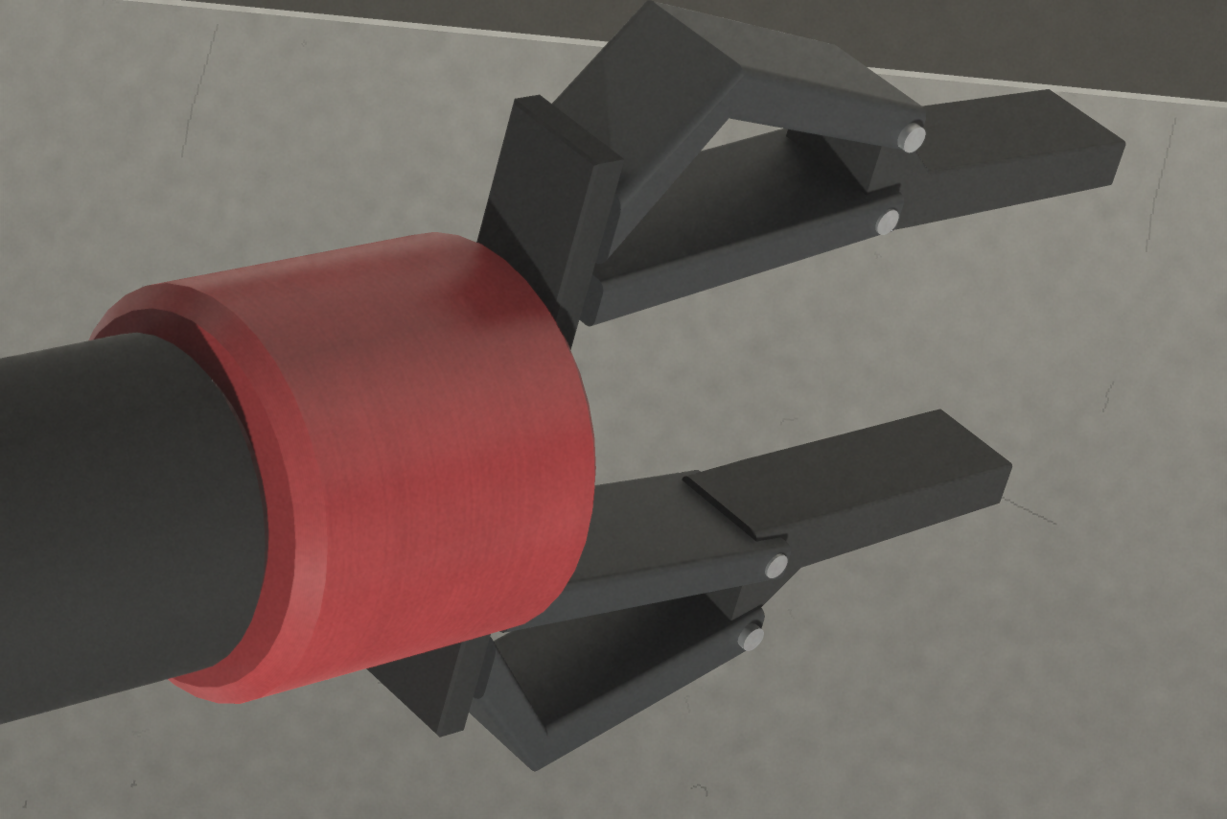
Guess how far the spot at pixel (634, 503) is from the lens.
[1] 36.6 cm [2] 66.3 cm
[2] 66.3 cm

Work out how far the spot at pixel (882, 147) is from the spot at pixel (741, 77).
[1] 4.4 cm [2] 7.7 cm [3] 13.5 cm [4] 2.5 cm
[1] 4.4 cm

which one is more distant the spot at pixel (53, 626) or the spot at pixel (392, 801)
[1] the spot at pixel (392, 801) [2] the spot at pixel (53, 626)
[1] the spot at pixel (392, 801)

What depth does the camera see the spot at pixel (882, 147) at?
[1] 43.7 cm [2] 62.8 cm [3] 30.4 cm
[2] 62.8 cm

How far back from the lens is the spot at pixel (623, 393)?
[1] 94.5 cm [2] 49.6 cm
[1] 94.5 cm

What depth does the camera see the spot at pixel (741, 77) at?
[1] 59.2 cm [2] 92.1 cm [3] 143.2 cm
[1] 59.2 cm

